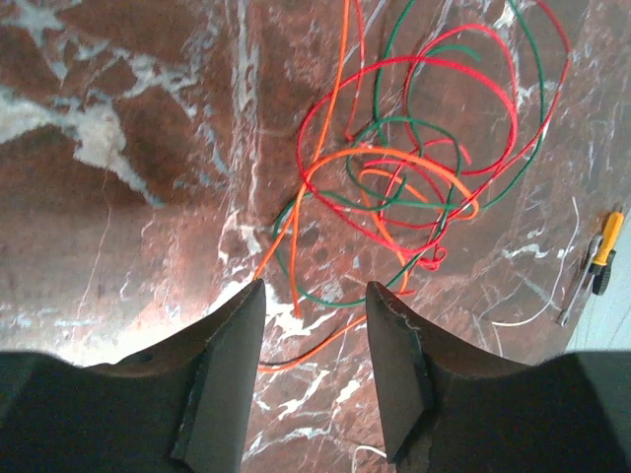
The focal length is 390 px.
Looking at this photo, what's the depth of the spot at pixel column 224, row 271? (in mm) About 180 mm.
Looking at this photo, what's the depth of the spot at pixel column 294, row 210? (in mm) About 188 mm.
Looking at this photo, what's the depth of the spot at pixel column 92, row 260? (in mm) About 143 mm.
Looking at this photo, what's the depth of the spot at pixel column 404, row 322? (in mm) About 98 mm.
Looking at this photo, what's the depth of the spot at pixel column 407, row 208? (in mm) About 246 mm.
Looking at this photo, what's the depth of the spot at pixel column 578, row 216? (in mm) About 444 mm.
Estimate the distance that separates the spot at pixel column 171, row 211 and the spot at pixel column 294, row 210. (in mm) About 58 mm.
